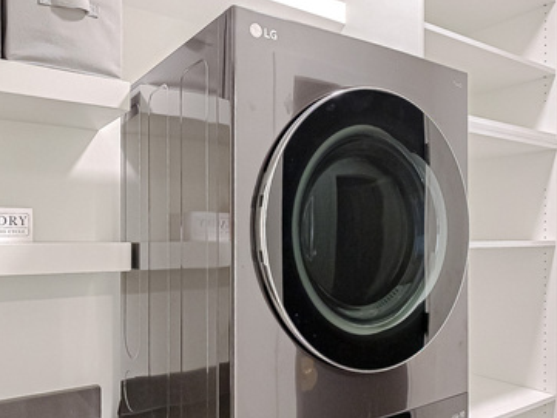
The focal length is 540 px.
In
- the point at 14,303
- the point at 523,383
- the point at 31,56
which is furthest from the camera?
the point at 523,383

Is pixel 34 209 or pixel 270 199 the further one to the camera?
pixel 34 209

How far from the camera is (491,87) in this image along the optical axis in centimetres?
232

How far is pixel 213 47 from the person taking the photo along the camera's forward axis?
1.03m

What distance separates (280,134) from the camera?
102cm

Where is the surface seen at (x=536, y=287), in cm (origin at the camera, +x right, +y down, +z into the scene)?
(102, 32, 212)

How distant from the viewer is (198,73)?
3.57 ft

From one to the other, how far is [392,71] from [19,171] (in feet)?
3.35

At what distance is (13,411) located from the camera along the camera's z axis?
1413mm

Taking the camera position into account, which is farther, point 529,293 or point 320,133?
point 529,293

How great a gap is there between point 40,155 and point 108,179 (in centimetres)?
20

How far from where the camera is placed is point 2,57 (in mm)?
1196

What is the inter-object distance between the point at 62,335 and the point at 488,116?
1893 mm

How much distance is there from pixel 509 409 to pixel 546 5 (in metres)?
1.53

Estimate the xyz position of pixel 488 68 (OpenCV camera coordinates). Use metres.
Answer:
(0.79, -0.52, 2.05)

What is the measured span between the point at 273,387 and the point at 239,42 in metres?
0.64

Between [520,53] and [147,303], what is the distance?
1799 mm

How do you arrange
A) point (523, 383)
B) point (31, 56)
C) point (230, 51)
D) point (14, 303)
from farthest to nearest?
1. point (523, 383)
2. point (14, 303)
3. point (31, 56)
4. point (230, 51)

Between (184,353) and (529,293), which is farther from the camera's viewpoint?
(529,293)

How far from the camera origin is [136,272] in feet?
4.65

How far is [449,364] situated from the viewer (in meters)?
1.29

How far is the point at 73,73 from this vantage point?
123 cm

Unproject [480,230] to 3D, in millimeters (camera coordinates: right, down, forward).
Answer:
(880, 101, 2347)
